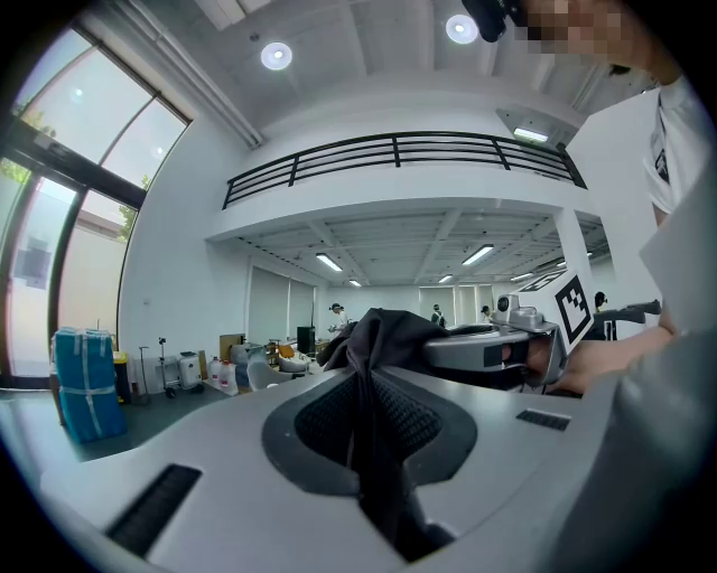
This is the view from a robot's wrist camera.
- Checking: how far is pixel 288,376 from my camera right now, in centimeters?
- I'd estimate 133.8 cm.
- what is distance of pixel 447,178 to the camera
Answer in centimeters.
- That's 146.9 cm.
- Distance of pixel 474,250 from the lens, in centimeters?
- Close to 327.8 cm.
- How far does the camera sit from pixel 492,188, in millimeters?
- 1353 mm or so.
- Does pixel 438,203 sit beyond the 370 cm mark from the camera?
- No
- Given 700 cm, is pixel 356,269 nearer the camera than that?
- Yes
